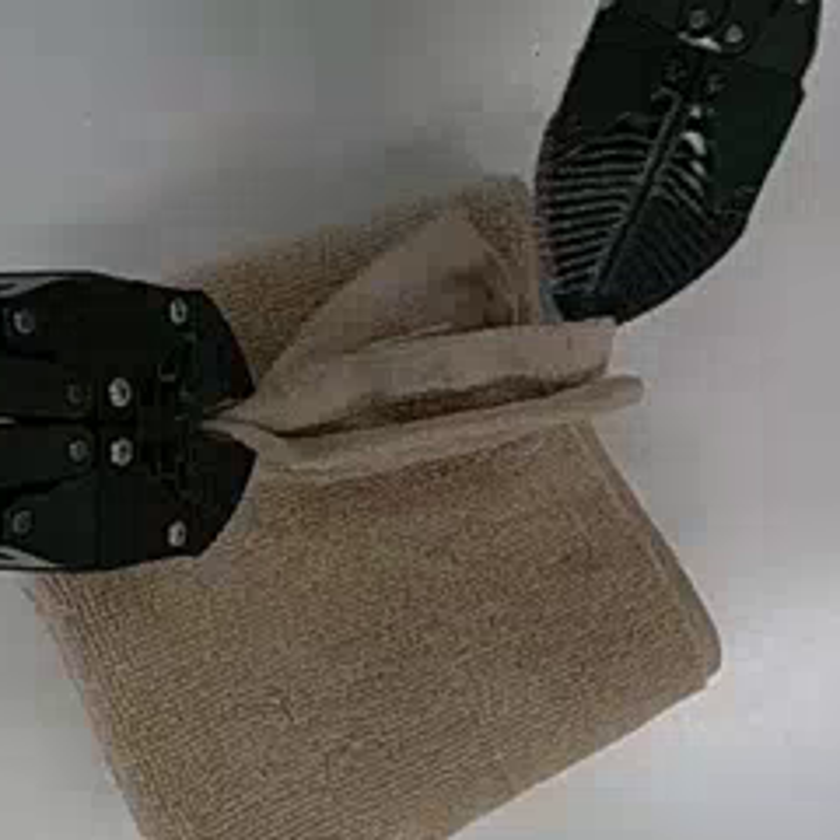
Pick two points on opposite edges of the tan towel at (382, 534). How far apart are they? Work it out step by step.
Actual size ~ 18.5 cm
Opposite edges: (56, 639), (606, 463)
Apparent size = sqrt((606 - 56)**2 + (639 - 463)**2) = 577 px
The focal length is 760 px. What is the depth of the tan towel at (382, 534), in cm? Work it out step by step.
Distance from the camera = focal length * actual size / apparent size = 760 * 18.5 / 577 = 24.4 cm
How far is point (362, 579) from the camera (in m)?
0.249
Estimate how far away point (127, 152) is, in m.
0.234
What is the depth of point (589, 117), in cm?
17.8
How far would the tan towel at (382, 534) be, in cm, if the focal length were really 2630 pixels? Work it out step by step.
Distance from the camera = focal length * actual size / apparent size = 2630 * 18.5 / 577 = 84.3 cm
